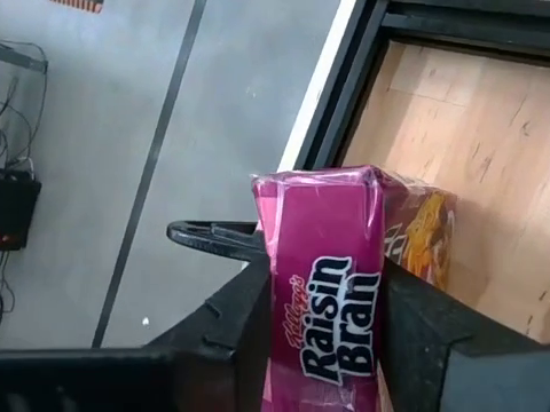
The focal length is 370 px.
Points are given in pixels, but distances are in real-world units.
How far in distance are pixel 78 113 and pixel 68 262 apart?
86.4cm

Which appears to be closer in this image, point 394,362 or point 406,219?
point 394,362

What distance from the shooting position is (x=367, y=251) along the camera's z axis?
0.084 meters

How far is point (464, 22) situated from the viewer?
0.177 meters

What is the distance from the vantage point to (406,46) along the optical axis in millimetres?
207

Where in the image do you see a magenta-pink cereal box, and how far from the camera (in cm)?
(321, 258), 8.7 cm

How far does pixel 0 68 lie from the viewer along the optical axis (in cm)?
272.8

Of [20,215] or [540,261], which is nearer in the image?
[540,261]

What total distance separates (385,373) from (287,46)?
54.50 inches

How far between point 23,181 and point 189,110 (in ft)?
5.102

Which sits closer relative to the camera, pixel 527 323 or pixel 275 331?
pixel 275 331

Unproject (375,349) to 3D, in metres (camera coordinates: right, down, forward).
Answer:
(0.024, 0.034, 0.087)

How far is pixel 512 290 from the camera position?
0.171 metres

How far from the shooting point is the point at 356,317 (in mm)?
85

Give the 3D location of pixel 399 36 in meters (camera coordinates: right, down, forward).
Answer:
(0.069, -0.095, 0.203)

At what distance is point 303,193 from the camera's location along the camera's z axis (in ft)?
0.298

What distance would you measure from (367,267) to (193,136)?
1.583 metres

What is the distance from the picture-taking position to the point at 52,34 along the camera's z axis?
2.385 m
